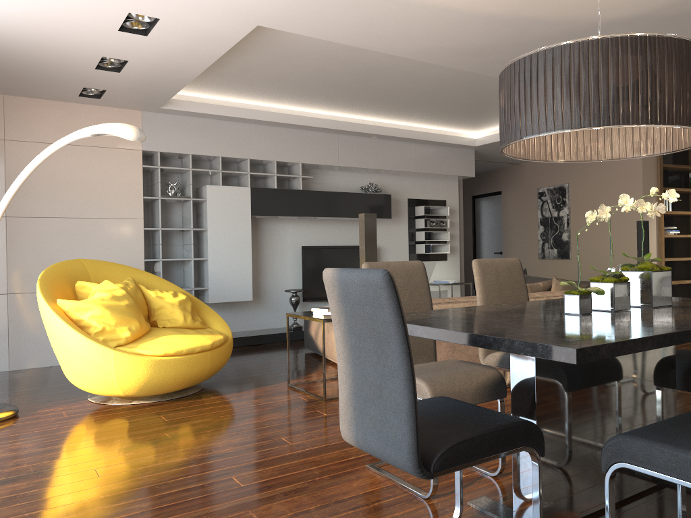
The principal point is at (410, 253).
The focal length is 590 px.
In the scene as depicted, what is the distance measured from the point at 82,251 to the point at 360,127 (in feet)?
11.1

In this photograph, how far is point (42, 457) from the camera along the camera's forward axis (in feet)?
9.88

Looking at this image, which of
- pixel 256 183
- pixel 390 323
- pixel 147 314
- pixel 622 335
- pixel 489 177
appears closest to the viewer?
pixel 390 323

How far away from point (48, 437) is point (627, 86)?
3.48 m

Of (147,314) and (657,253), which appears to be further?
(657,253)

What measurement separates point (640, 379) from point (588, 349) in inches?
42.5

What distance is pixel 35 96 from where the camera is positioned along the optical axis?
17.8ft

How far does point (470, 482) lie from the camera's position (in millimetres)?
2585

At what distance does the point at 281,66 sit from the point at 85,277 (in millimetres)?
2405

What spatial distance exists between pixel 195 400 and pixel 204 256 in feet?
8.90

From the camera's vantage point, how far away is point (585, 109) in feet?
6.56

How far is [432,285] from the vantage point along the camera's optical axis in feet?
27.2

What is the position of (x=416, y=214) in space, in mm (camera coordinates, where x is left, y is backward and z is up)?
(-85, -8505, 549)

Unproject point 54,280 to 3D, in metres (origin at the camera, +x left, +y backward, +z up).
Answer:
(2.48, -4.14, -0.19)

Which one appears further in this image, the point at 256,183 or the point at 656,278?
the point at 256,183

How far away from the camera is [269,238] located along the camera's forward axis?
7237mm

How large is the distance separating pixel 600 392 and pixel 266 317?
18.1 ft

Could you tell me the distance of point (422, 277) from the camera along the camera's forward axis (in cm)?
298

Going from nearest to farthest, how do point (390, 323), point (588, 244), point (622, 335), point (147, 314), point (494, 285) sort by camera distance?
1. point (390, 323)
2. point (622, 335)
3. point (494, 285)
4. point (147, 314)
5. point (588, 244)

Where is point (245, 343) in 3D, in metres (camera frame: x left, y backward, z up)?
(1.83, -6.55, -1.00)

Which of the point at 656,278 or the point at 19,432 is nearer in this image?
the point at 656,278

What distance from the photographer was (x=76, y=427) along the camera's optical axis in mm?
3527

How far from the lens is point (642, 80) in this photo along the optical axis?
6.44 ft
